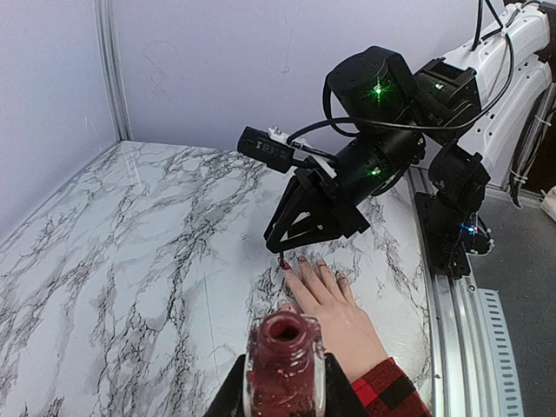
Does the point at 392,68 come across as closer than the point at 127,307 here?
Yes

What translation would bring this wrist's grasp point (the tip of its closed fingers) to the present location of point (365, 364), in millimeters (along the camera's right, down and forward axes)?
(75, 86, 147)

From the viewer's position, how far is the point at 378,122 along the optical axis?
243mm

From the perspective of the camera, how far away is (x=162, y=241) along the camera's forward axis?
1.344 ft

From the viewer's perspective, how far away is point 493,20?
14.97 inches

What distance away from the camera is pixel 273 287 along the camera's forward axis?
35.8cm

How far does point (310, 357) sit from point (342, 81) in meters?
0.231

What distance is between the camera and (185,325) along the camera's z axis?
308 millimetres

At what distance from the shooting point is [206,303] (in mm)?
334

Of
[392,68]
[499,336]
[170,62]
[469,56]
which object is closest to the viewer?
[392,68]

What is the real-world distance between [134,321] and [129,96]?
1.992 ft

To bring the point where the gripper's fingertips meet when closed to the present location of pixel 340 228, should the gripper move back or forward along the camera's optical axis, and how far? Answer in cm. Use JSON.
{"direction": "forward", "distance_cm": 20.4}

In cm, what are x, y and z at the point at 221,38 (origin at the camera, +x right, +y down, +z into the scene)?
(-13.2, -37.1, 53.6)

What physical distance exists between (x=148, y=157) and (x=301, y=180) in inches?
17.87

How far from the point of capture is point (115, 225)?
0.431 meters

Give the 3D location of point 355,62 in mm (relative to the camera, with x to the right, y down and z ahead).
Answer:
(66, -138, 237)

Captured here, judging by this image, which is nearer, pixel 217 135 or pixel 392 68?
pixel 392 68

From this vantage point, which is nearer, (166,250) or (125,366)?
(125,366)

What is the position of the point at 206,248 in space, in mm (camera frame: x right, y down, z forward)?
(-109, 49, 404)

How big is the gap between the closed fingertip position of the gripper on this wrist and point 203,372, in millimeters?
221

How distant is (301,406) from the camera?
6.2 centimetres

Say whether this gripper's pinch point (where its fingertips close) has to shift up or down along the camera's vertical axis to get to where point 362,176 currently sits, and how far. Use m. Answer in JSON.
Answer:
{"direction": "up", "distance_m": 0.090}

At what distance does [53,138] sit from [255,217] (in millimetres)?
493

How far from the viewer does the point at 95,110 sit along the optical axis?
0.602m

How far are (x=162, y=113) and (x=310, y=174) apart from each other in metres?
0.544

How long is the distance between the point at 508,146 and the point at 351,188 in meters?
0.524

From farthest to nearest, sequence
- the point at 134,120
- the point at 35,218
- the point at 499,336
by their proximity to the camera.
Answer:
the point at 134,120 → the point at 35,218 → the point at 499,336
